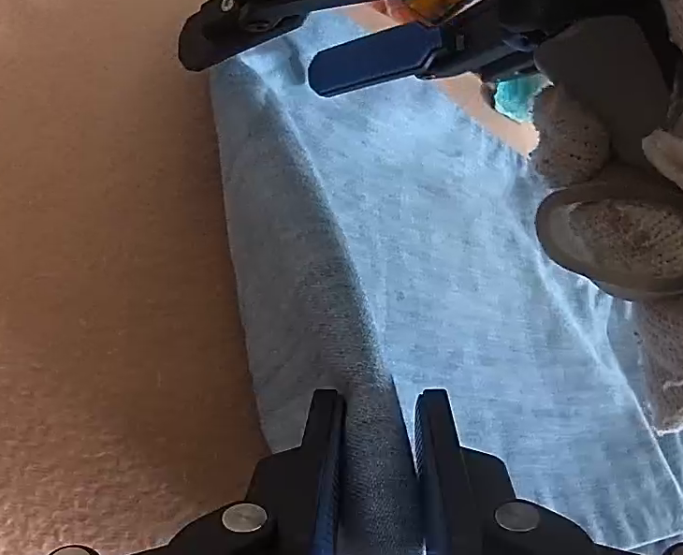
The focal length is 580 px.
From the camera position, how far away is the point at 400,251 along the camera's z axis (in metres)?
0.24

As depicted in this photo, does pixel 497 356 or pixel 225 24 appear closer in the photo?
pixel 225 24

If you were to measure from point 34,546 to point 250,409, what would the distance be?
7.9cm

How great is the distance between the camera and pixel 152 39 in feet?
0.72

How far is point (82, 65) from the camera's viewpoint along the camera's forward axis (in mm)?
189

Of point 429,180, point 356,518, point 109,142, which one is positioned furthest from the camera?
point 429,180

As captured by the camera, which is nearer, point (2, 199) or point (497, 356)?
point (2, 199)

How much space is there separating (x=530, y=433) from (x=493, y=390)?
2.5 centimetres

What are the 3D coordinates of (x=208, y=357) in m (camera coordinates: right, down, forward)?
(-0.041, 0.024, 0.172)

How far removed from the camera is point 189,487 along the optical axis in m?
0.15

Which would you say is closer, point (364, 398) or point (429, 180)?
point (364, 398)

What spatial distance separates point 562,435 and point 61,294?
20.5 centimetres

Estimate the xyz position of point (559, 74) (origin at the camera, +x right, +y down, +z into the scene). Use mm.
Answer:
(51, -47, 122)

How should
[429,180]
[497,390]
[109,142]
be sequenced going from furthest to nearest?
[429,180] > [497,390] > [109,142]

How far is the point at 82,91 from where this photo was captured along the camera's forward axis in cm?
18.4

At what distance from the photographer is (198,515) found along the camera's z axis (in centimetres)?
14.4

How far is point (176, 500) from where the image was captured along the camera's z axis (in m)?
0.14

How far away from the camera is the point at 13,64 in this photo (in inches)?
6.61

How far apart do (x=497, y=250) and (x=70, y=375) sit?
0.21 meters

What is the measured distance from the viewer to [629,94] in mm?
111

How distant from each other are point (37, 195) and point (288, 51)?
0.13 meters

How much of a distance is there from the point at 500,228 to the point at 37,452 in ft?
0.80

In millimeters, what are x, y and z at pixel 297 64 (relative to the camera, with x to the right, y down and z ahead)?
(-20, -93, 241)
